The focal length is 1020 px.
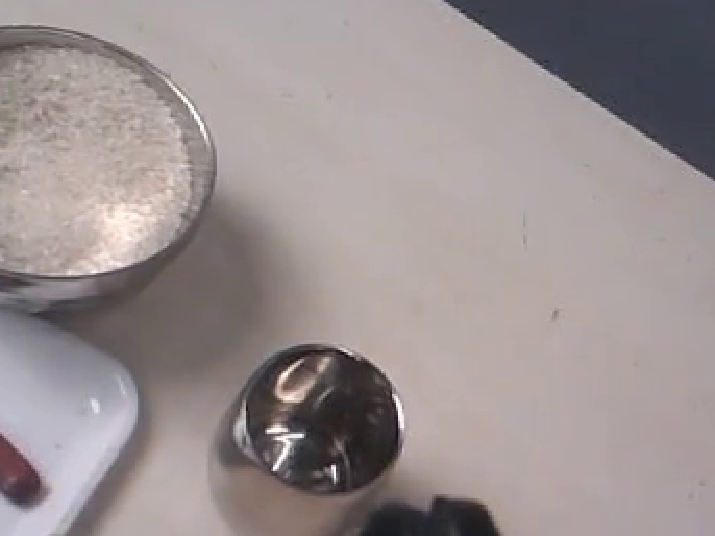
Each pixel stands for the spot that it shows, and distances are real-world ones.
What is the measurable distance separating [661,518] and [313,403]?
21.5 centimetres

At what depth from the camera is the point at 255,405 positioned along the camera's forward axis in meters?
0.411

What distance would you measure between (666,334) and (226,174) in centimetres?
27.0

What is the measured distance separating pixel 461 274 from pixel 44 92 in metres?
0.234

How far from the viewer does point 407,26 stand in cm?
68.2

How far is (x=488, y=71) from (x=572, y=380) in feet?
0.760

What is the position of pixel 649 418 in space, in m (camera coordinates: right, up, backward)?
(0.161, -0.083, -0.555)

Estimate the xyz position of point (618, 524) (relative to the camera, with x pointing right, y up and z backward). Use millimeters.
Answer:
(133, -131, -512)

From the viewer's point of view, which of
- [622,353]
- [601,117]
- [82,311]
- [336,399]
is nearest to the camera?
[336,399]

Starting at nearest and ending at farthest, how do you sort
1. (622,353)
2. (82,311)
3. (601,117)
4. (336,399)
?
(336,399), (82,311), (622,353), (601,117)

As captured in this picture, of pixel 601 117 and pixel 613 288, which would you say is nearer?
pixel 613 288

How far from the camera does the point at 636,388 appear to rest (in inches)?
22.24

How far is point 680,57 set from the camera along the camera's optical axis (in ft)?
3.011

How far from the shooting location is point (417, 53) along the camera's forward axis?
0.671 metres

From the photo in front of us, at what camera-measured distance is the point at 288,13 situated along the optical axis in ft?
2.145

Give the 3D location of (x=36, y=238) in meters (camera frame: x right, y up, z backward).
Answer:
(-0.137, 0.012, -0.455)

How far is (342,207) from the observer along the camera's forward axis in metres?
0.578

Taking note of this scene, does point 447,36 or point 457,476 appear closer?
point 457,476

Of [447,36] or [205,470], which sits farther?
[447,36]

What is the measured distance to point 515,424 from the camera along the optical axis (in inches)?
20.80

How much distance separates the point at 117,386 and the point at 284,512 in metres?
0.109

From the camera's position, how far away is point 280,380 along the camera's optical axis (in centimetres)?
42.0

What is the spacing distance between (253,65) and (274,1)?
0.061 meters
